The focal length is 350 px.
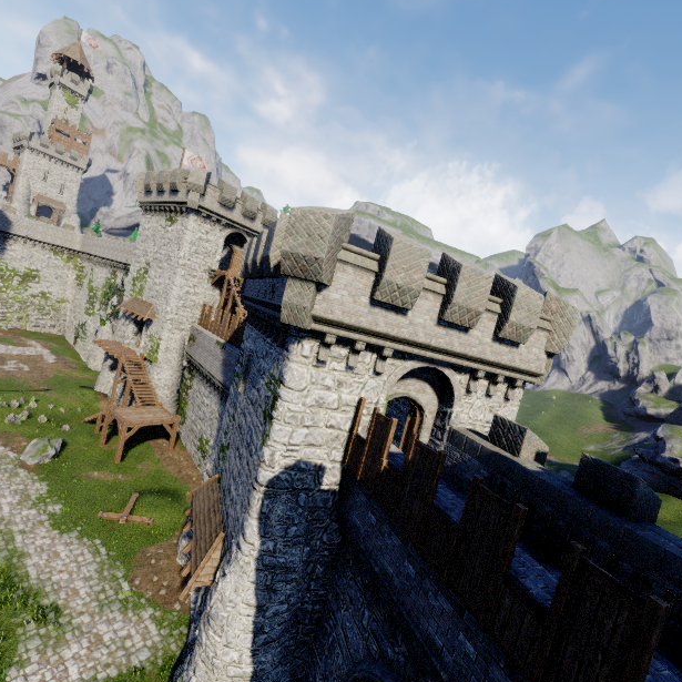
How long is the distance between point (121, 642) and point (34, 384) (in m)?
32.6

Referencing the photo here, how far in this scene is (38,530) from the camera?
1826 cm

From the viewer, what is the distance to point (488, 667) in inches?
235

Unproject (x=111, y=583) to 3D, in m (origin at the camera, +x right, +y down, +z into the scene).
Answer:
(-10.58, 11.19, 16.36)

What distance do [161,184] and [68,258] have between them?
105 feet

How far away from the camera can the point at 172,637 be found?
578 inches

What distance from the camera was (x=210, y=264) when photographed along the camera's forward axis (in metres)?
33.1

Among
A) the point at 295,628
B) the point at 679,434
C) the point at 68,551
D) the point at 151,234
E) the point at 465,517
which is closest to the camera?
the point at 465,517

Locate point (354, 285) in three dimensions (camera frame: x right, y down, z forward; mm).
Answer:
(384, -1606, 10263)

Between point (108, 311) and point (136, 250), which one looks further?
point (108, 311)

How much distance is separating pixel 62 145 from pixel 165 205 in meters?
66.9

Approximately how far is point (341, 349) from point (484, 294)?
4969mm

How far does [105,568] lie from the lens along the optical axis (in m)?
17.1

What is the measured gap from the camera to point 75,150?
7777cm

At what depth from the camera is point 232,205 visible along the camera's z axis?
32431mm

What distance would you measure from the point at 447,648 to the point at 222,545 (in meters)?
9.09

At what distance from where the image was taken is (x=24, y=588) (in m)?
15.1

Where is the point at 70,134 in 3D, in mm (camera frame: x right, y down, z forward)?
(-58478, -44592, 76514)

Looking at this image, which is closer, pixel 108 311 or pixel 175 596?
pixel 175 596

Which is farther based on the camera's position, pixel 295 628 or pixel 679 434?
pixel 679 434

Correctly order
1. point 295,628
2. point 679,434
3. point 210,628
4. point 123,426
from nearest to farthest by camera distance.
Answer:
point 210,628 → point 295,628 → point 123,426 → point 679,434

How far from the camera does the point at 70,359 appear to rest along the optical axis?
4420cm

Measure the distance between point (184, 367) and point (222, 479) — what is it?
2113 centimetres
